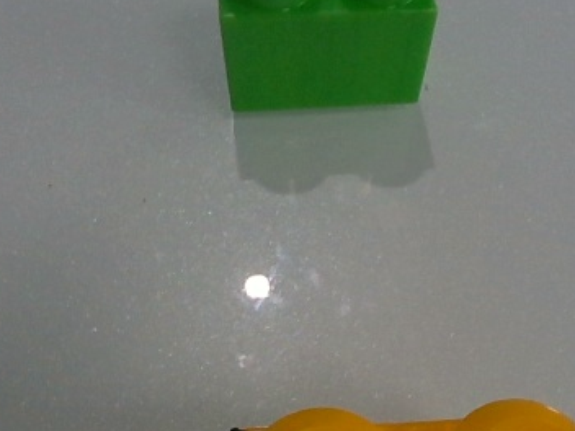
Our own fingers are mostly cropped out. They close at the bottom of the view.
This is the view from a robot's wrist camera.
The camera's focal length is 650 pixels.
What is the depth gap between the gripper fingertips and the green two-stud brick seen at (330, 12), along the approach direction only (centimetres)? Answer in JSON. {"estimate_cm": 12.4}
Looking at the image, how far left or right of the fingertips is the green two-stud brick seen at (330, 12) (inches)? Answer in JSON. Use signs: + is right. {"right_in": -0.5}
